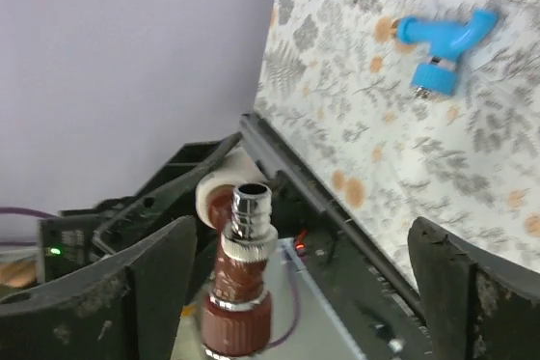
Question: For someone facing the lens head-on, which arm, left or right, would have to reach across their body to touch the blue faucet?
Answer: right

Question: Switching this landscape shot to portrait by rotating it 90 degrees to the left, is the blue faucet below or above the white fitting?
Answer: above

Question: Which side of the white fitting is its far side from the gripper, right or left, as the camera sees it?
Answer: left

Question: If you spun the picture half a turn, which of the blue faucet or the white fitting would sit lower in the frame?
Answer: the blue faucet

